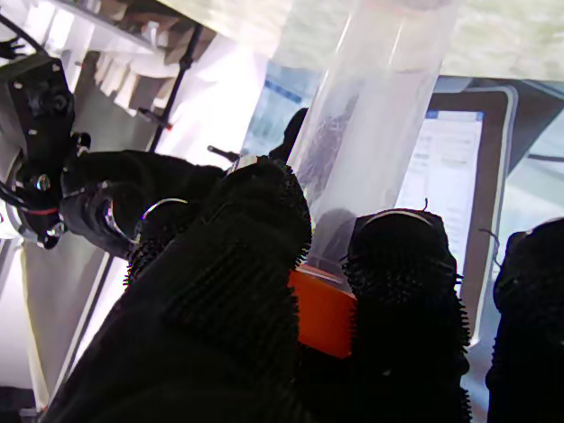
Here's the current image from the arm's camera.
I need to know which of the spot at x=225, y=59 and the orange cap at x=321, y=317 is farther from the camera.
the spot at x=225, y=59

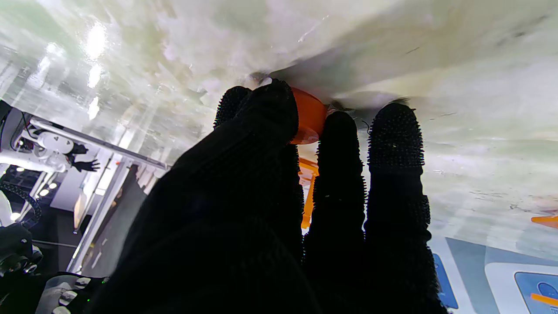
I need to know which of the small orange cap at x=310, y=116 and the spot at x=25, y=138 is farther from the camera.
the spot at x=25, y=138

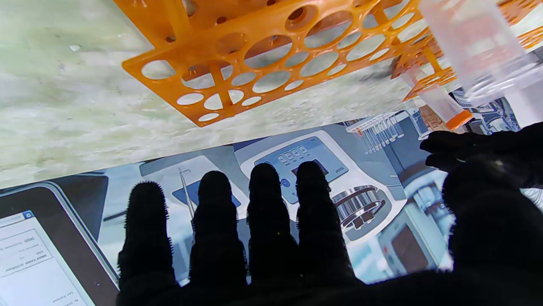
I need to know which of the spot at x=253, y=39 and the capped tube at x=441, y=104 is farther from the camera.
the capped tube at x=441, y=104

